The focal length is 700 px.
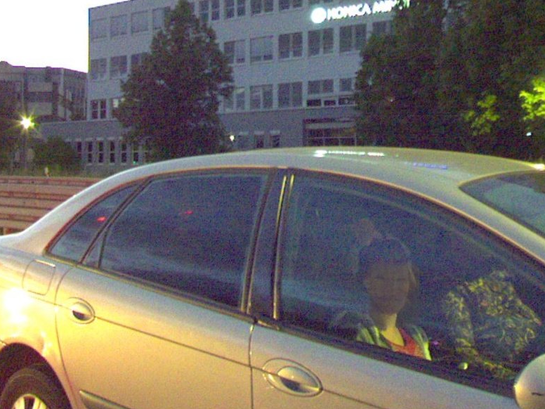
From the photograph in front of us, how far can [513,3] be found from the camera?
28.6 meters

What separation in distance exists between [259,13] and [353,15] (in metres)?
8.28

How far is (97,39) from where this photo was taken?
63.6 meters

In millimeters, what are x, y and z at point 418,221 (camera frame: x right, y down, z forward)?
(594, 62, 2911)

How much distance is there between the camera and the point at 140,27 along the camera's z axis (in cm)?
6056

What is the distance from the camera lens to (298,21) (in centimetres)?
5182

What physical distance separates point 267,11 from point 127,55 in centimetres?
1498

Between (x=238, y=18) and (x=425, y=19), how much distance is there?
1200 inches

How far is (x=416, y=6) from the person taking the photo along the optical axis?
115ft

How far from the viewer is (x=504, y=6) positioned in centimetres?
2902

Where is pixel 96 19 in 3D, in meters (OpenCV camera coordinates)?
(-16.36, -16.77, 63.37)

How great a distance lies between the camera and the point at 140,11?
60.4 metres

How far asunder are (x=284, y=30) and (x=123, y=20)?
57.3ft

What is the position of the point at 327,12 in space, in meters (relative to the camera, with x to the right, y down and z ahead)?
(4.01, -13.62, 50.43)

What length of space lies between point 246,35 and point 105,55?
1580 cm

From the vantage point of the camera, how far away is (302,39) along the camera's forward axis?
2034 inches

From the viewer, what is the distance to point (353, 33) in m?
49.5

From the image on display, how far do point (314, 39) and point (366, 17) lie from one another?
433 cm
